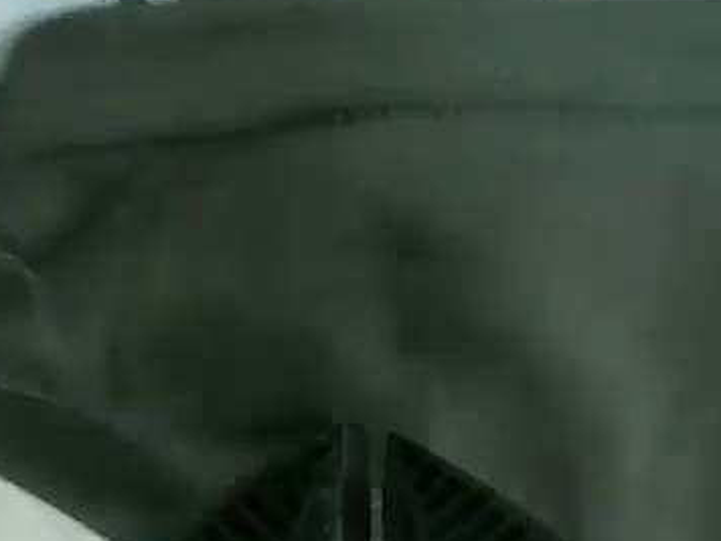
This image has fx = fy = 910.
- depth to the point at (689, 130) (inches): 5.4
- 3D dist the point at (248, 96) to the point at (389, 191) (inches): 1.0
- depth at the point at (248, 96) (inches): 5.4
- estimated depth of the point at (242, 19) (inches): 5.4
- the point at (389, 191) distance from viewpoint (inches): 5.4
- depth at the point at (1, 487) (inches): 6.2
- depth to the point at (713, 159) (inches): 5.5
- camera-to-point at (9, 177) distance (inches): 5.5
